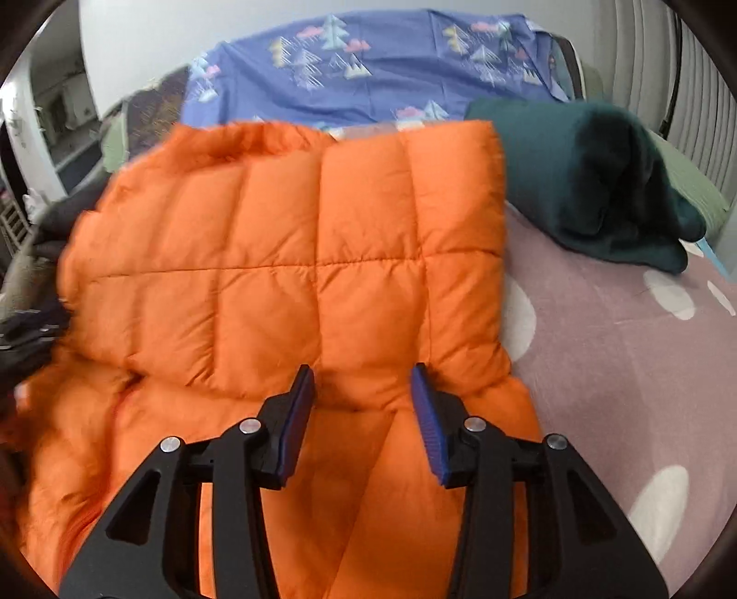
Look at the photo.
[request] How far away from the viewer does the point at x=335, y=180 sit?
[reply] 14.3 centimetres
[request] How far away from the viewer does the point at x=570, y=263 sit?
[reply] 17.8 centimetres
[request] How far away from the viewer does the point at x=598, y=281 sit?
[reply] 16.2 centimetres
[request] How far away from the viewer does the point at x=439, y=456 sit?
[reply] 7.0 centimetres
[request] How far away from the viewer does the point at x=346, y=330 sit?
[reply] 12.2 centimetres
[request] How far away from the viewer does the point at x=264, y=315 sit?
[reply] 12.6 centimetres
[request] From this vantage point, how far off is the point at x=519, y=343?
[reply] 14.2 centimetres
